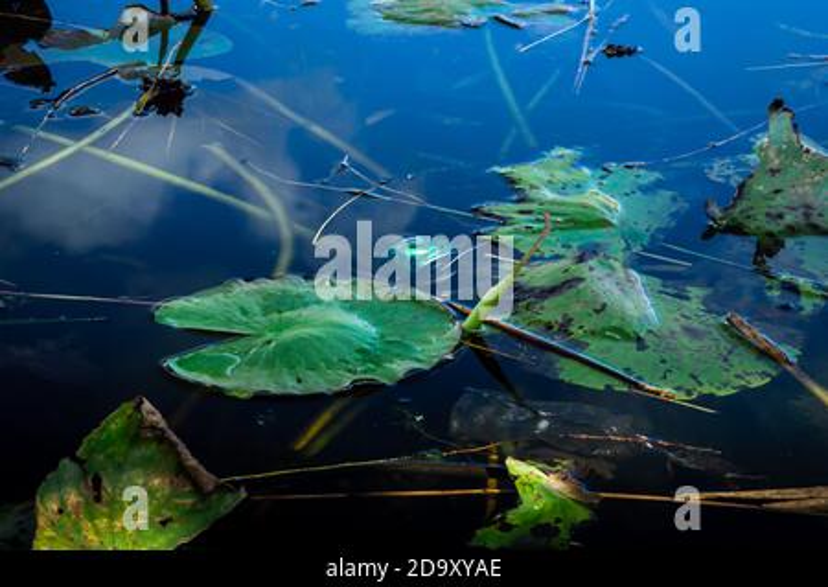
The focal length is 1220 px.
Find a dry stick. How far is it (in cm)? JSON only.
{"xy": [350, 464], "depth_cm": 85.8}
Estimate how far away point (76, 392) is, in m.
0.902
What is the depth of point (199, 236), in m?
1.112
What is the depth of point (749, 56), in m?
1.642
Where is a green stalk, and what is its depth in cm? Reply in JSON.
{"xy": [161, 175], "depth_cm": 122.2}
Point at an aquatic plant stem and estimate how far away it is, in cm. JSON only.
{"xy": [584, 361], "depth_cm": 96.1}
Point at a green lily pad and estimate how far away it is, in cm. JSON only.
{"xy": [306, 337], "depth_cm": 93.0}
